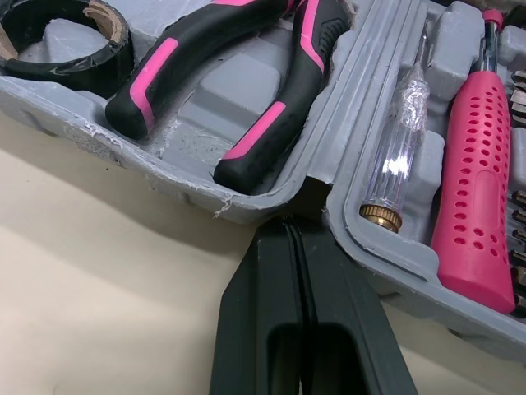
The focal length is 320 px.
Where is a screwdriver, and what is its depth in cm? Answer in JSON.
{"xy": [468, 242], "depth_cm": 8.9}
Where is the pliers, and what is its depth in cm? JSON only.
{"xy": [196, 36], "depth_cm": 10.4}
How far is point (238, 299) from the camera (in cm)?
6.6
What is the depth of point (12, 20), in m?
0.100
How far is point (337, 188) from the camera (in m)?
0.083
